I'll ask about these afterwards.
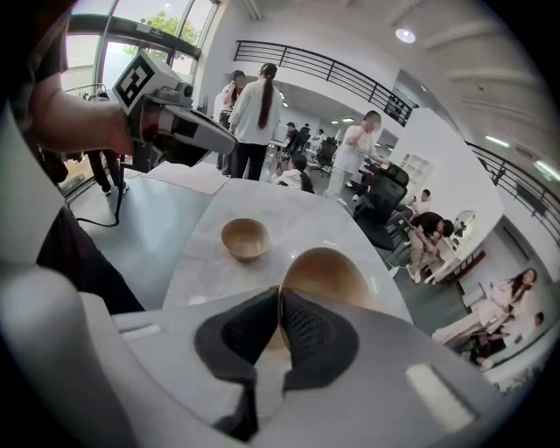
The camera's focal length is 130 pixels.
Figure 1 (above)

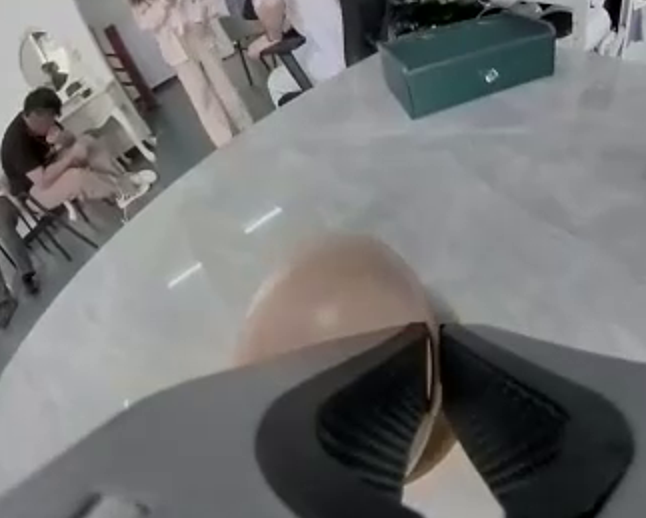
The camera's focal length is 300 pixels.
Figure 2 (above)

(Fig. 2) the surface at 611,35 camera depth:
614mm
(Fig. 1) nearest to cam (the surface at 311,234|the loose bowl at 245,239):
the loose bowl at 245,239
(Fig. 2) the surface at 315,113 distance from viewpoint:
482mm
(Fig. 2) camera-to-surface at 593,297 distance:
162mm
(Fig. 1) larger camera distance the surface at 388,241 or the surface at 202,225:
the surface at 388,241
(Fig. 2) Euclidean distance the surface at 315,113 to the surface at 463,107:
252mm
